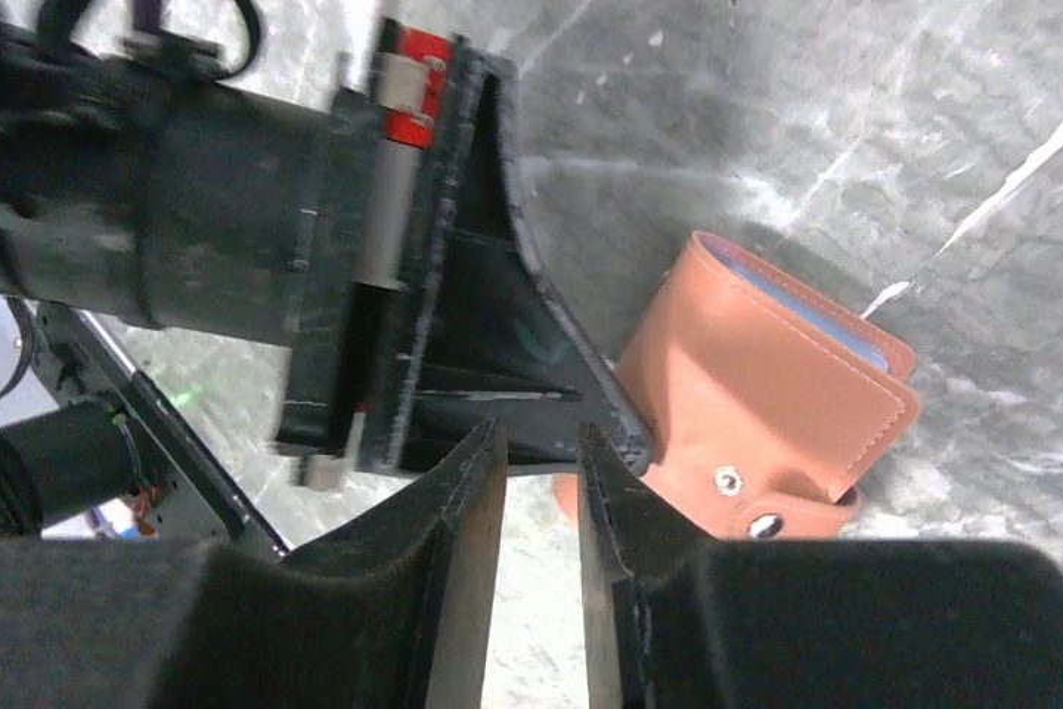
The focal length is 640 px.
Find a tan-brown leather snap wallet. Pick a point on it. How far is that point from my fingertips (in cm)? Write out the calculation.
Where the fingertips would meet: pixel (538, 432), depth ≈ 14.9 cm
Tan-brown leather snap wallet: pixel (762, 377), depth ≈ 17.5 cm
Ahead = object depth − fingertip depth = 17.5 − 14.9 = 2.6 cm
Right of the fingertips ≈ 6.0 cm
Down from the fingertips ≈ -1.2 cm
Straight-line distance = √(ahead² + right² + down²) = √(2.6² + 6.0² + (-1.2)²) = 6.6 cm
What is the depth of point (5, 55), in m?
0.110
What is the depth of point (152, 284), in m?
0.130
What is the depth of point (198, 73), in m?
0.132
